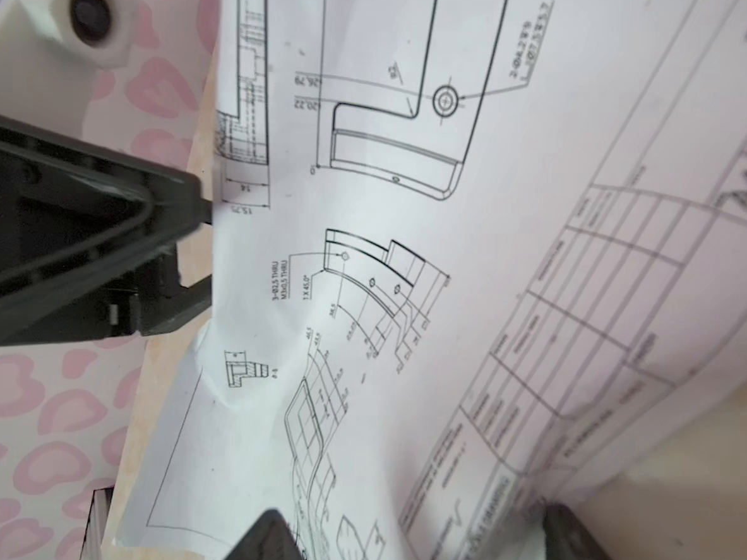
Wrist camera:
How far forward until the jaws are level with the buckled drawing sheet @ <466, 238>? In inches, please. Tell me briefly.
2.0 inches in the pointing direction.
Please state the horizontal and vertical adjustment that aligns the gripper's axis with the buckled drawing sheet @ <466, 238>. In inches, please. Reply in plain English.
0.7 inches right and 1.8 inches up to line up with the buckled drawing sheet @ <466, 238>.
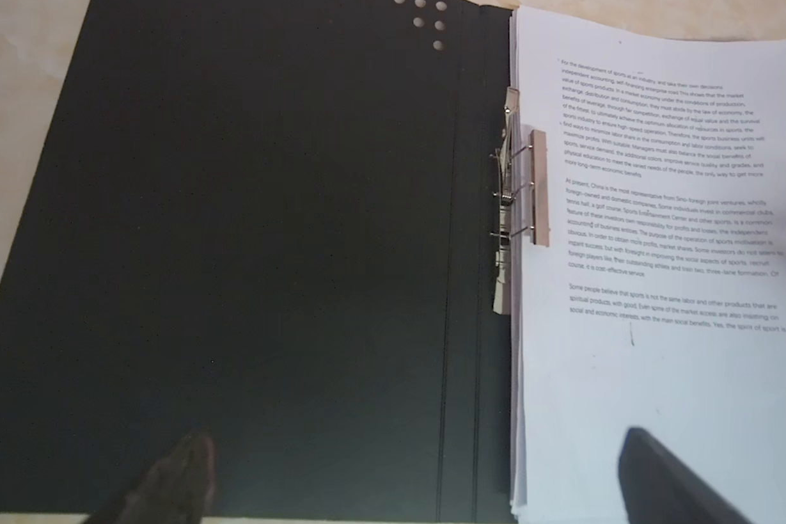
How far forward until the jaws are level with the metal clip @ <511, 196>? In inches, please. Tell me briefly.
7.3 inches in the pointing direction.
